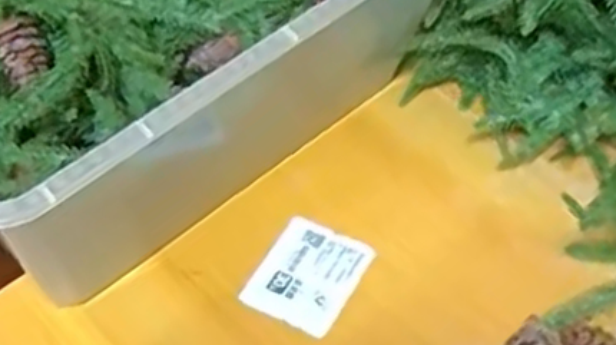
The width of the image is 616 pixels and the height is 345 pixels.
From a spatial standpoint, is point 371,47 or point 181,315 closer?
point 181,315

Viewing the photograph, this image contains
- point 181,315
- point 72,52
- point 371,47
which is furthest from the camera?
point 371,47

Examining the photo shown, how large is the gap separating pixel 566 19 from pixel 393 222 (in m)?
0.144

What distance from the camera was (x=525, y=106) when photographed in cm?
48.0

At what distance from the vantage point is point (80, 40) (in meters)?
0.385

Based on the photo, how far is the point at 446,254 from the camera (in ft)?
1.561

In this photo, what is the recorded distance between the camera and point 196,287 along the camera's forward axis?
45.4 centimetres

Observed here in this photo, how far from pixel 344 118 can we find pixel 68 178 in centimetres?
23.6

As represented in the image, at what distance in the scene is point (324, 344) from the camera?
43.5 cm

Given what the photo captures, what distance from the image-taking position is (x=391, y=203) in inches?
19.56

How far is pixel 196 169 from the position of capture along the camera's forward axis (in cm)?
48.6

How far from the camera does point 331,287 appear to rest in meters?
0.458

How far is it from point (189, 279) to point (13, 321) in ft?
0.291

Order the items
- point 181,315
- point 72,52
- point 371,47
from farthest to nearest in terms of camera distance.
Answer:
point 371,47 → point 181,315 → point 72,52

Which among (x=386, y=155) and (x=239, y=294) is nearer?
(x=239, y=294)

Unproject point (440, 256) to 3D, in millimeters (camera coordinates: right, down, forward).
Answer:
(70, 44, 474)

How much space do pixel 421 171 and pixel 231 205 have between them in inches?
4.34

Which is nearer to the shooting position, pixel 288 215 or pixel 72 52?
pixel 72 52

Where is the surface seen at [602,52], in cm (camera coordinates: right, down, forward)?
(16.0, -6.6, 48.9)

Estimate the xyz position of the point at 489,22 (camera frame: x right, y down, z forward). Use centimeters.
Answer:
(10.2, -8.5, 50.7)

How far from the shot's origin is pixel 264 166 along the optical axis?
510 millimetres

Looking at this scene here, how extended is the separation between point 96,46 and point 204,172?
0.372 ft

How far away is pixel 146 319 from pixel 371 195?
0.141m
